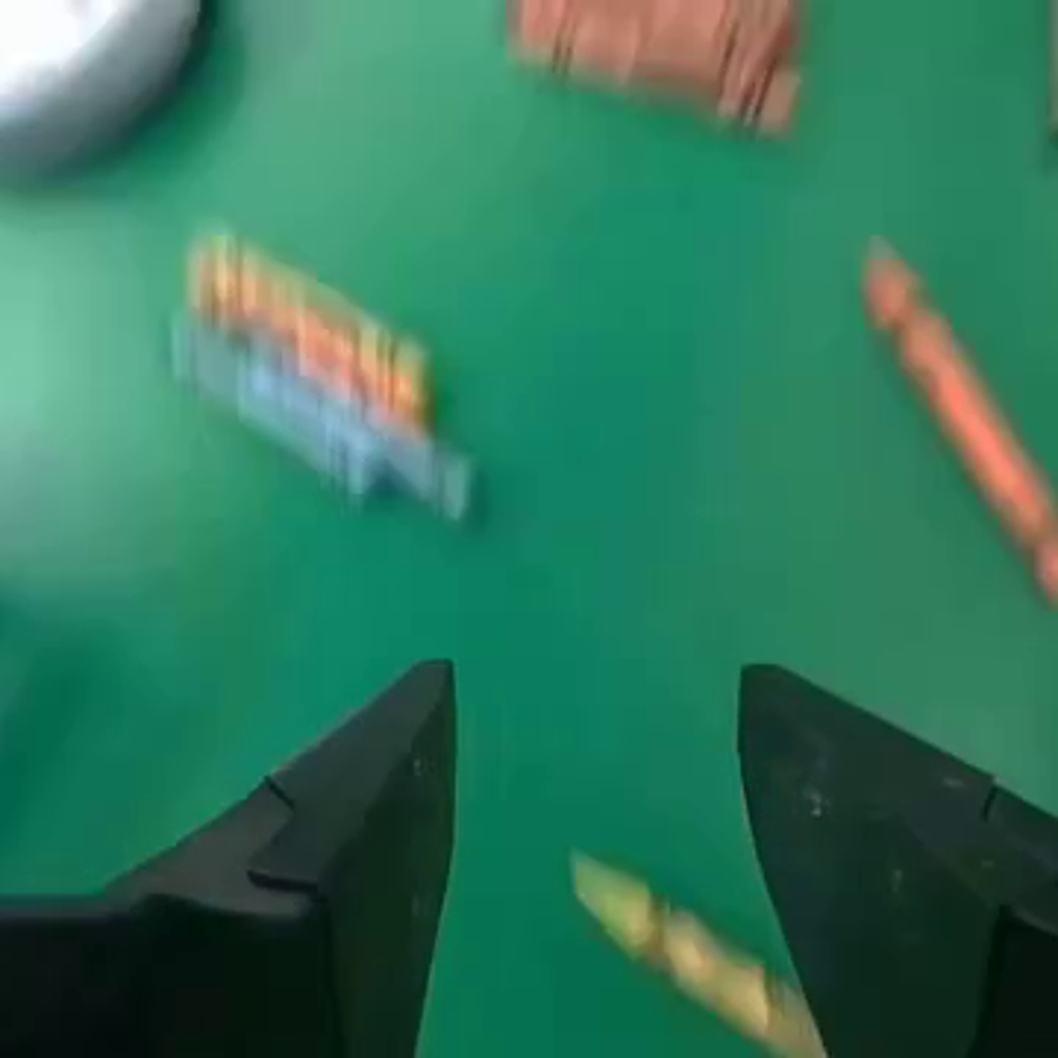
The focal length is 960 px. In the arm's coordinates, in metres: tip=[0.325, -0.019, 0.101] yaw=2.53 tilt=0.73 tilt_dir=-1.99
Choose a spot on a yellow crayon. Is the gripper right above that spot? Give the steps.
Yellow crayon: at (677, 947)
Going straight down, the gripper lands at: (647, 800)
Gap right in the image ~ 0.005 m
Gap up in the image ~ -0.030 m
Image right, in the arm's axes = (cos(yaw), sin(yaw)) = (cos(2.53), sin(2.53)) = (-0.819, 0.574)
Image up, in the arm's axes = (-sin(yaw), cos(yaw)) = (-0.574, -0.819)
Move = gap right * image right + gap up * image up = 0.005 * (-0.819, 0.574) + (-0.030) * (-0.574, -0.819) = (0.013, 0.027) m
New position = tip + move = (0.325, -0.019) + (0.013, 0.027) = (0.338, 0.008) m
Length of the move = sqrt(0.013**2 + 0.027**2) = 0.030 m
Lined up (within 0.02 m)? 0.030 >= 0.02, so no
